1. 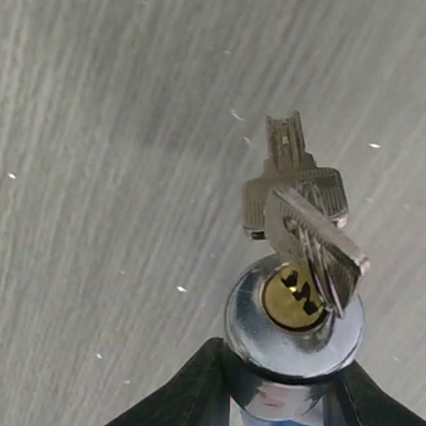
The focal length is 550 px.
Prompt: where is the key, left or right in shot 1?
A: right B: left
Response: A: right

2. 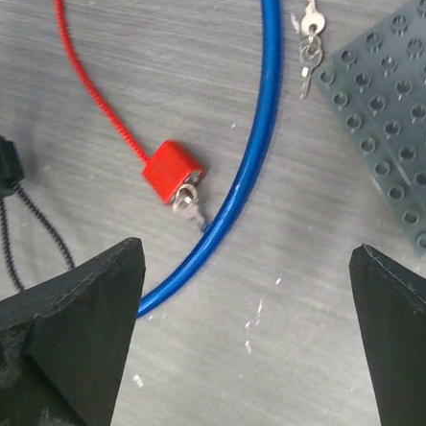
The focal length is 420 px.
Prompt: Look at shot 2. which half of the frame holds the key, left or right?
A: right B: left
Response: A: right

